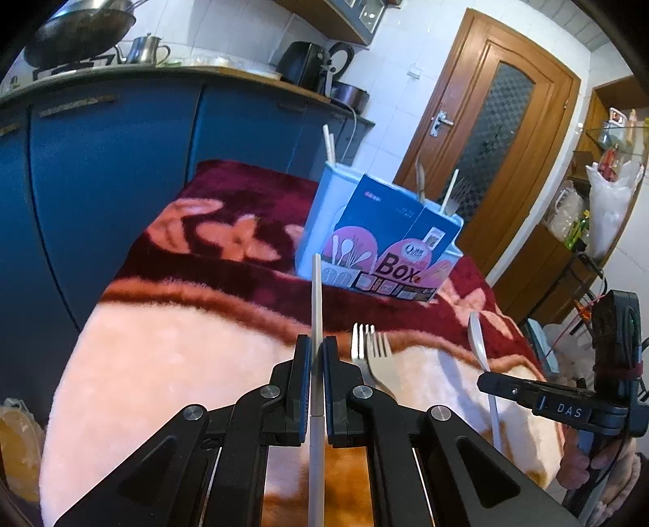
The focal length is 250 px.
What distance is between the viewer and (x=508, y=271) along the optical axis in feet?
3.95

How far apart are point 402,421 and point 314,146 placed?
1.10 meters

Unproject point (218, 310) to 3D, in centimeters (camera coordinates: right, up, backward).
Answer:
(-8.0, -2.6, -18.7)

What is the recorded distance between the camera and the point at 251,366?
0.16 m

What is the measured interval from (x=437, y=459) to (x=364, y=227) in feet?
0.65

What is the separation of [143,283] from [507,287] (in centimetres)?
158.7

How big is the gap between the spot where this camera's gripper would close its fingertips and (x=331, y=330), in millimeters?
81

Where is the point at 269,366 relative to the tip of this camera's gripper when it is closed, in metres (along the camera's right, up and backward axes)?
(-0.035, -0.028, -0.037)

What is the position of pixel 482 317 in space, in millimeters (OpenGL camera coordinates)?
(246, -61, -317)

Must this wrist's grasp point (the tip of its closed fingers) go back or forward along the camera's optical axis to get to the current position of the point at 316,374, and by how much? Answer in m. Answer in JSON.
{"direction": "back", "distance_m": 0.023}

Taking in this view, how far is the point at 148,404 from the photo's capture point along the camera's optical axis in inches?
4.45

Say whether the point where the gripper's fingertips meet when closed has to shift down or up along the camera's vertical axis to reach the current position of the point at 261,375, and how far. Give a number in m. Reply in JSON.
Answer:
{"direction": "down", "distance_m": 0.033}

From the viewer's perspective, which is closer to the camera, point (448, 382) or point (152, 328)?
point (152, 328)

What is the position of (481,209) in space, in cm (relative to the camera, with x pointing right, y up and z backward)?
(100.3, 42.0, -127.2)

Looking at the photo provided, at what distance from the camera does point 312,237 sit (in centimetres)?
24.3

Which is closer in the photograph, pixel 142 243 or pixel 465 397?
pixel 465 397

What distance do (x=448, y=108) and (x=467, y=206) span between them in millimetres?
618

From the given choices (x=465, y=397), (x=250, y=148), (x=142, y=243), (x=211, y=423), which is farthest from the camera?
(x=250, y=148)

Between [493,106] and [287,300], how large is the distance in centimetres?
162.8

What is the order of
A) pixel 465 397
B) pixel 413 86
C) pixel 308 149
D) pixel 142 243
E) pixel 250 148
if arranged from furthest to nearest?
pixel 413 86 → pixel 308 149 → pixel 250 148 → pixel 142 243 → pixel 465 397

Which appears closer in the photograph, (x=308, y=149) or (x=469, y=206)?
(x=308, y=149)

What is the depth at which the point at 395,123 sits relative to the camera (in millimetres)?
1281

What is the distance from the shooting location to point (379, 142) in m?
1.39

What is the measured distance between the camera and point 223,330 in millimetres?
175

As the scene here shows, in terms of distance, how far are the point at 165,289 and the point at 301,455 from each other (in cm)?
16.4

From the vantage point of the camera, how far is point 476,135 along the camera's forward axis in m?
1.08

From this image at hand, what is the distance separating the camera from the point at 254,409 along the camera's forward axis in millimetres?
69
